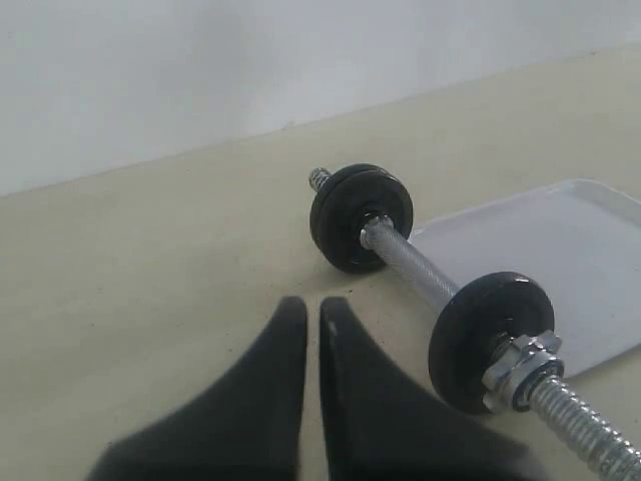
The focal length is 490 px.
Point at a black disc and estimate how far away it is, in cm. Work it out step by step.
Pixel: (362, 190)
Opposite edges: (325, 256), (393, 178)
Span in the image = sqrt((393 - 325)^2 + (256 - 178)^2) = 103 px
Physical span ≈ 8.8 cm
Depth = focal length * physical span / span in the image = 490 * 8.8 / 103 = 41.9 cm
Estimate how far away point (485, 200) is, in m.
0.523
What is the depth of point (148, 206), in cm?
56.9
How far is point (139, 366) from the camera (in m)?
0.363
